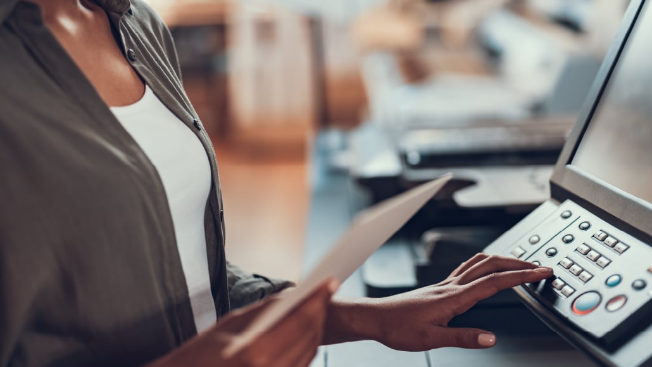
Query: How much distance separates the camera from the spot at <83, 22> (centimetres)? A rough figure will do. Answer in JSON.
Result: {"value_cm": 111}
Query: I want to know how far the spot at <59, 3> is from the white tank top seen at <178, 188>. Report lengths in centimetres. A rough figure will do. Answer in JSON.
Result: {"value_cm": 22}
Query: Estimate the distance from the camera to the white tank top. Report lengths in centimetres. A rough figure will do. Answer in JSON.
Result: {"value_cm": 109}
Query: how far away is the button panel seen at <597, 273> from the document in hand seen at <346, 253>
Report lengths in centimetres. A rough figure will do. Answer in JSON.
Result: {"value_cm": 28}
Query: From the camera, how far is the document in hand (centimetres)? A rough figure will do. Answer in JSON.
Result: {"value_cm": 94}
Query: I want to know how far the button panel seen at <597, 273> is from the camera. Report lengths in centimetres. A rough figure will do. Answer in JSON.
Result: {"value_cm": 106}
